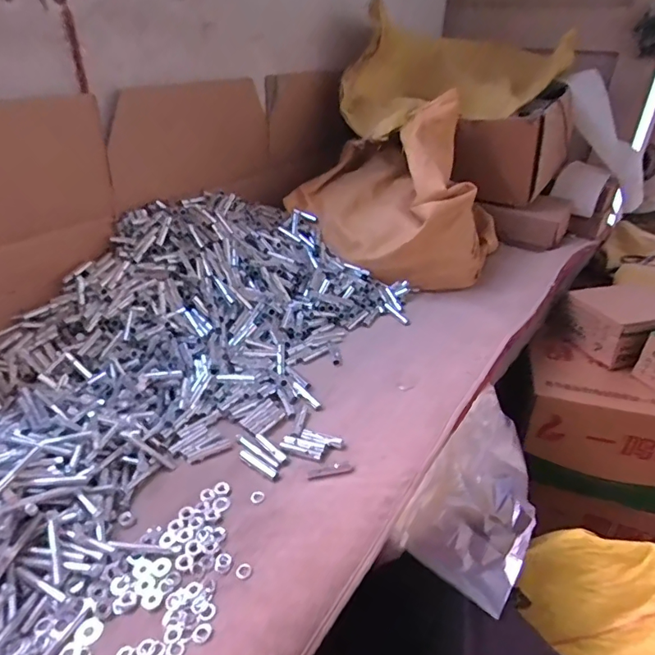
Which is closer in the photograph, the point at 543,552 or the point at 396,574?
the point at 396,574

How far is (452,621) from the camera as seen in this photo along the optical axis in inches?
17.55

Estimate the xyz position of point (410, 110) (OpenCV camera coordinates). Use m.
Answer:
(0.135, -0.351, 0.783)

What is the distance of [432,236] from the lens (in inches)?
28.38

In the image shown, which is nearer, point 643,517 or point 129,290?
point 129,290

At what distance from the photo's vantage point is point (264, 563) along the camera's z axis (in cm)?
39.1

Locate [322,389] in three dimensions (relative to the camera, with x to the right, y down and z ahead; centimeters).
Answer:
(-0.6, 7.2, 56.4)

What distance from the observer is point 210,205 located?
724mm

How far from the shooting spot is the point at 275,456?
47.9cm

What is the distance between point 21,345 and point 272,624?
0.437m

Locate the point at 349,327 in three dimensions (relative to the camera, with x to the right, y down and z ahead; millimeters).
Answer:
(30, -1, 677)

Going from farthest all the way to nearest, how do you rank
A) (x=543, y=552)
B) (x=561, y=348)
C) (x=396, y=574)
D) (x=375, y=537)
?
(x=561, y=348) > (x=543, y=552) > (x=396, y=574) > (x=375, y=537)

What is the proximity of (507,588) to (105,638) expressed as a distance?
1.127 ft

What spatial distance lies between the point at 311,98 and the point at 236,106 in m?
0.131

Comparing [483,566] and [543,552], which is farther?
[543,552]

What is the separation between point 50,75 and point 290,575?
58.0 centimetres

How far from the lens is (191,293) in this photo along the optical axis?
0.628 metres

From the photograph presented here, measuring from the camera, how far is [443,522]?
0.491 meters

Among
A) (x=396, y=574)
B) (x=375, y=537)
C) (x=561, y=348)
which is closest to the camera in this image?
(x=375, y=537)

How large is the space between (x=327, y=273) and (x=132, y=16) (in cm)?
39.4

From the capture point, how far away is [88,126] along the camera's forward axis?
0.576 meters

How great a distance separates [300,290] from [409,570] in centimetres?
38.5

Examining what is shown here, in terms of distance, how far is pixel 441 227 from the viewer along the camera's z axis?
72.2cm
